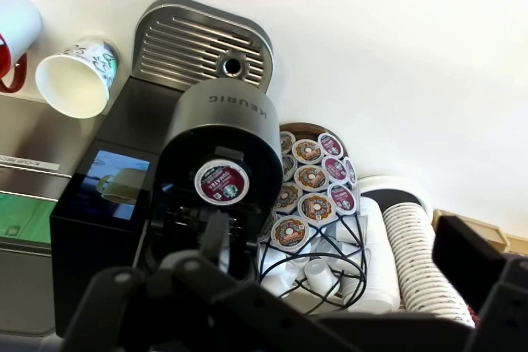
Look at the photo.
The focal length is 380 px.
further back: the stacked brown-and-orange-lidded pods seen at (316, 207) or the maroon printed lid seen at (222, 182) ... stacked brown-and-orange-lidded pods
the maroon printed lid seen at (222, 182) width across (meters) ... 0.05
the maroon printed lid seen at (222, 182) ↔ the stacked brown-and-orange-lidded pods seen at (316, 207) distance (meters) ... 0.19
